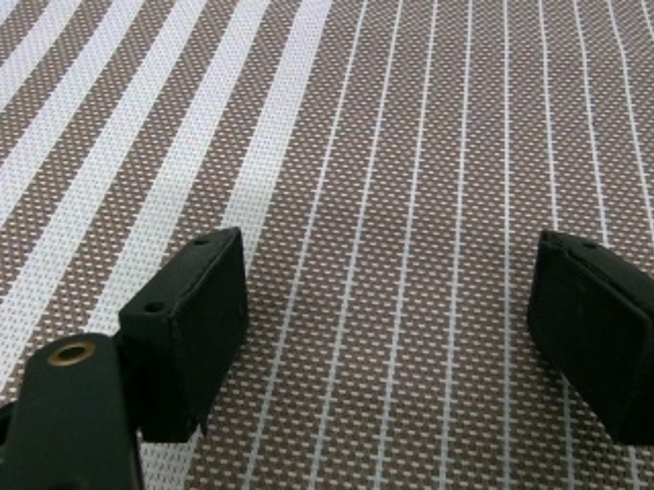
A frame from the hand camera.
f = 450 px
What's the distance from my viewpoint to the brown-and-white striped woven placemat near (411, 123)? Use inches.
5.2

Along the viewing direction, how far away is the spot at (350, 237)? Use inches.
4.5

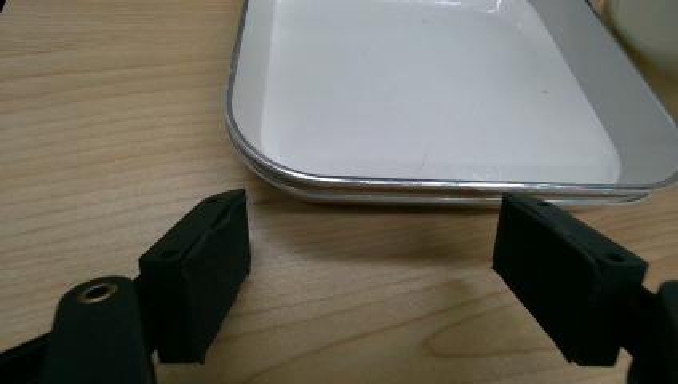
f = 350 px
What's the distance from my viewpoint to the white tray near (432, 96)? Use inches.
5.5

Along the viewing direction, how far away is the spot at (279, 360)? Use inches.
3.6

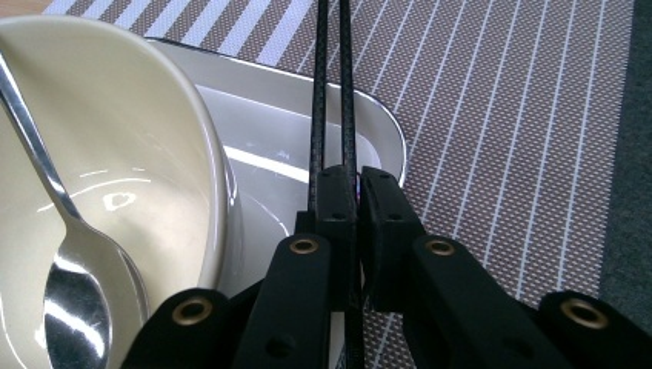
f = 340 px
What's the distance from my viewpoint to the white square plate near (369, 129)? Use inches.
5.3

Along the viewing direction, how far away is the steel spoon near (73, 300)? Use inches.
3.8

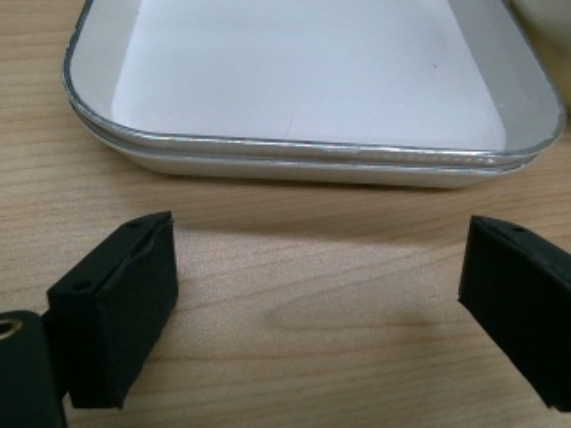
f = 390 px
What's the distance from my viewpoint to the tray near (306, 88)? Use inches.
5.6

Along the viewing direction, how far away is the spot at (427, 172)? Use inches.
4.5

